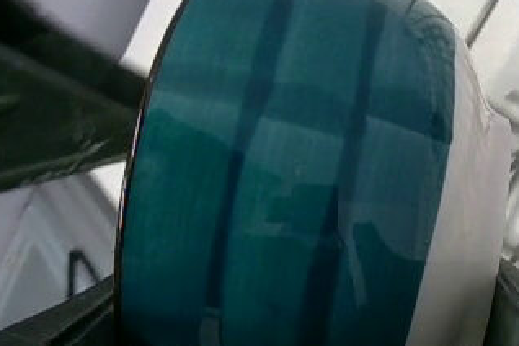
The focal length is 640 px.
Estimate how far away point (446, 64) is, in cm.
11.2
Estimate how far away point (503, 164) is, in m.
0.13
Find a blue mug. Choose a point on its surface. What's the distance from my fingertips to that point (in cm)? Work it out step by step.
Where the fingertips would meet: at (322, 263), depth ≈ 14.9 cm
Blue mug: at (309, 243), depth ≈ 9.9 cm
Forward = object depth − fingertip depth = 9.9 − 14.9 = -5.0 cm
Right of the fingertips ≈ 0.0 cm
Down from the fingertips ≈ -0.9 cm
Total distance = √(forward² + right² + down²) = √((-5.0)² + 0.0² + (-0.9)²) = 5.1 cm
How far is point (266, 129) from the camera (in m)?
0.10
